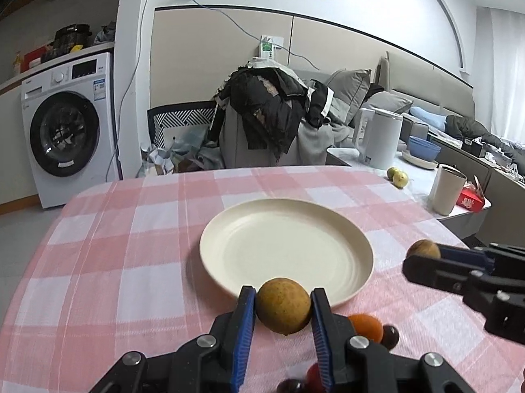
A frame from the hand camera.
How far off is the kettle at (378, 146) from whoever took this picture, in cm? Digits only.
85.3
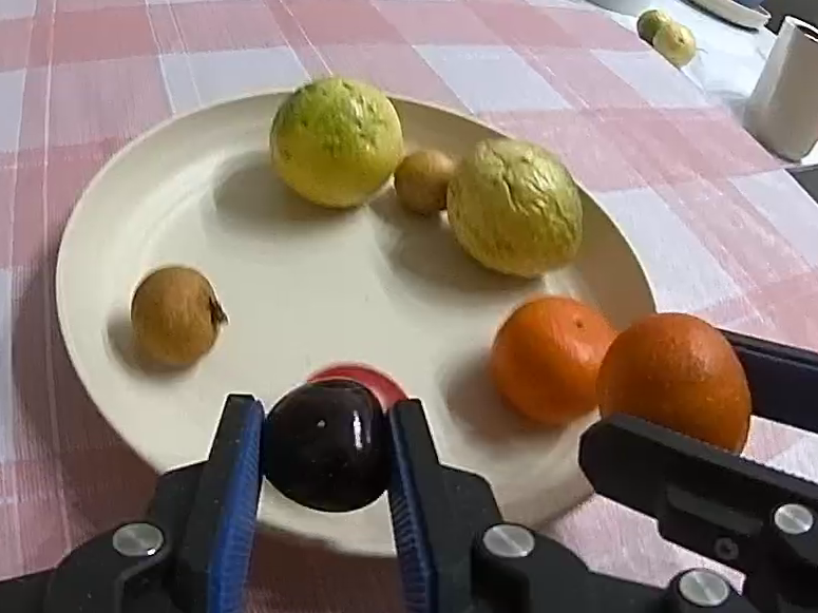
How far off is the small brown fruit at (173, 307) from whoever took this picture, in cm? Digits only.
17.6
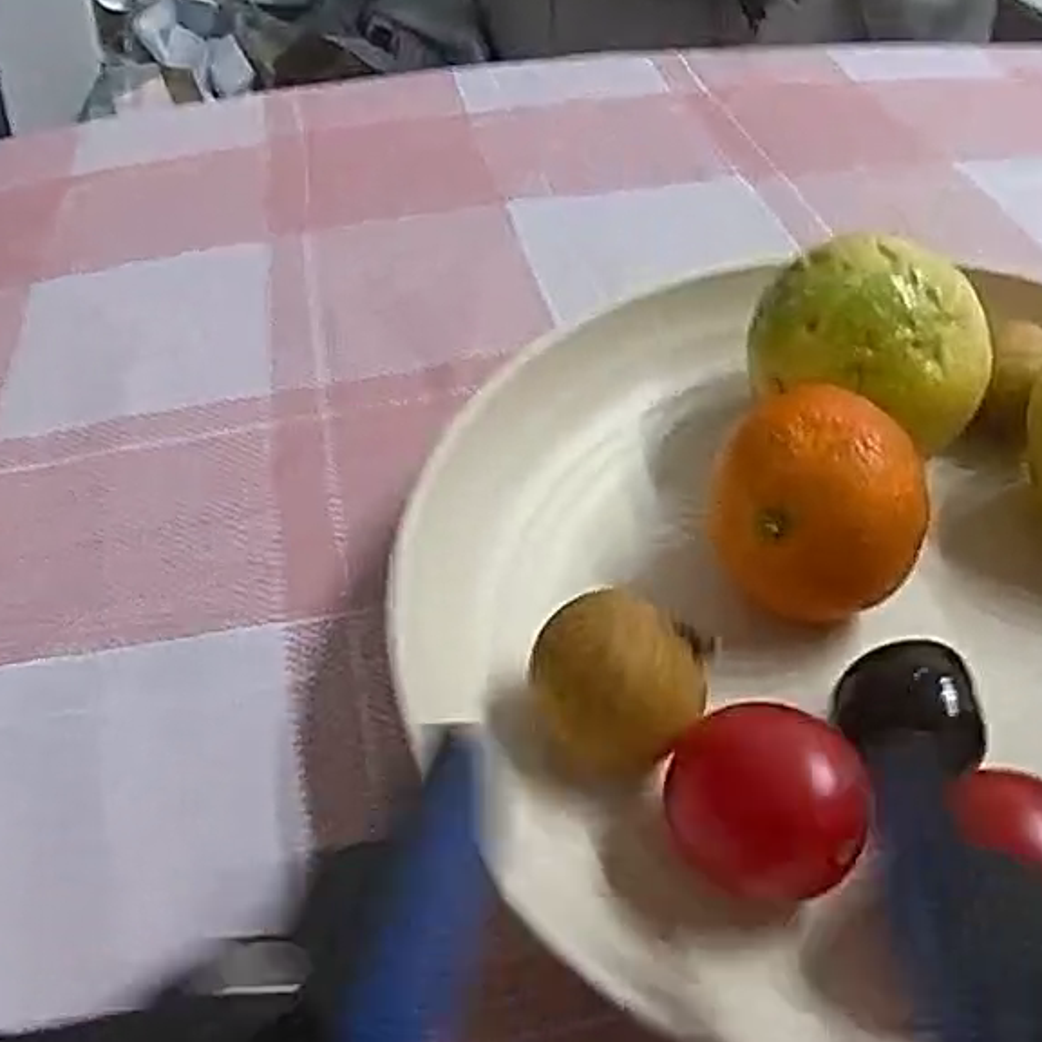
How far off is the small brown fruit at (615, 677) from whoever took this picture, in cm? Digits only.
15.7
